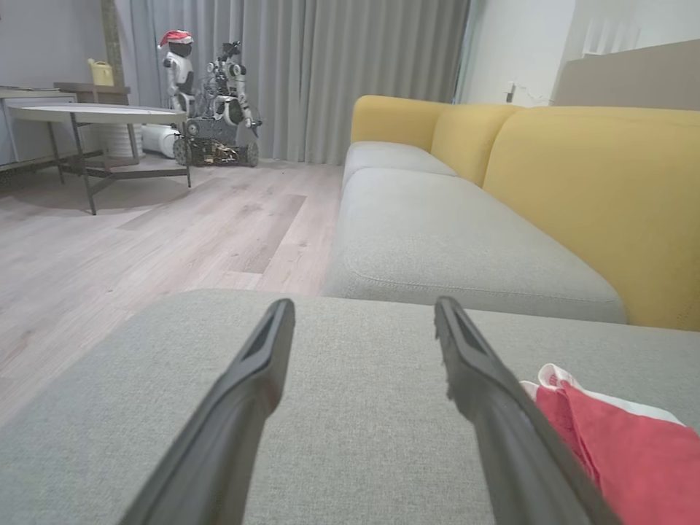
1. What margin of depth does the surface at <52, 250> have over the folded garment at <632, 455>?
[a] 0.16 meters [b] 1.13 meters [c] 0.30 meters [d] 0.58 meters
b
2. What depth would a depth sensor at the camera report for the low table at <92, 116>?
[a] 1.63 meters [b] 0.47 meters [c] 1.08 meters [d] 0.71 meters
a
3. Distance between the surface at <122, 208> and the folded garment at <632, 455> please
[a] 2.14 meters [b] 1.34 meters
a
4. Determine the distance from the low table at <92, 116> to the surface at <583, 358>.
[a] 2.99 meters [b] 2.04 meters
b
5. What's the z-distance of the surface at <192, 76> from the camera?
[a] 3.22 meters [b] 1.58 meters
a
6. I want to know how far the surface at <583, 358> is from the camera.
[a] 0.37 meters [b] 0.55 meters [c] 0.83 meters [d] 1.23 meters
a
7. What distance separates the surface at <192, 76> from the surface at <52, 250>?
[a] 2.49 meters [b] 1.67 meters
a
